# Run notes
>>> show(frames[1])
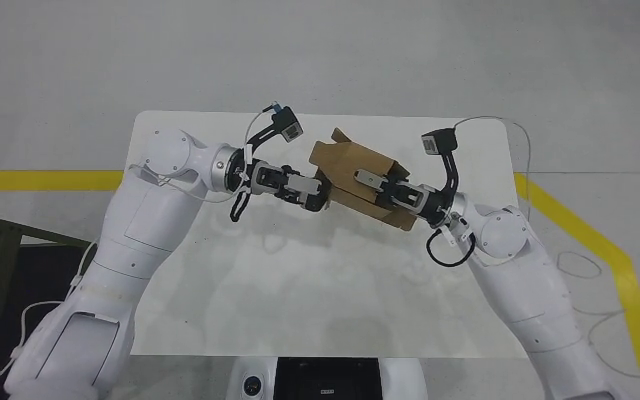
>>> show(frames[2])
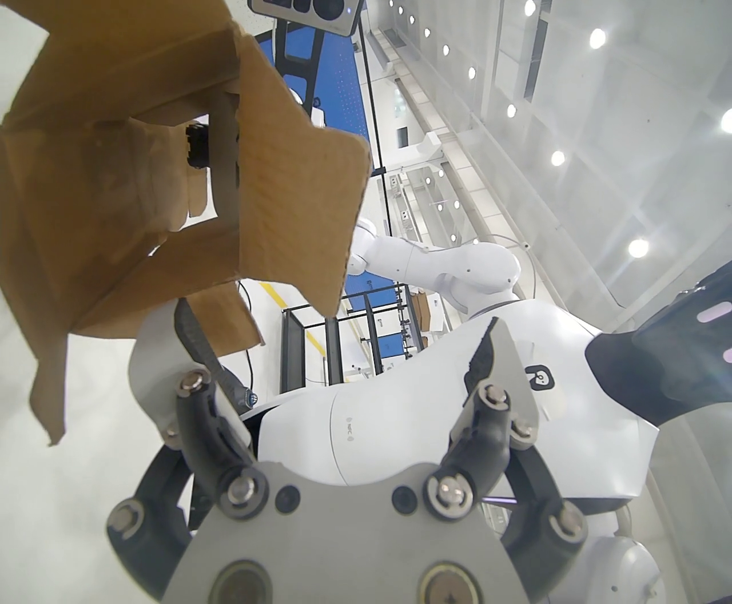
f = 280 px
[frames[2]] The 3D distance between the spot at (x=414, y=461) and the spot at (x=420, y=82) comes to 7.3 meters.
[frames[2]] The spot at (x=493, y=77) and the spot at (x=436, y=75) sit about 1.7 meters from each other.
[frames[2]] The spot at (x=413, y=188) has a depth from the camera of 5.9 meters.
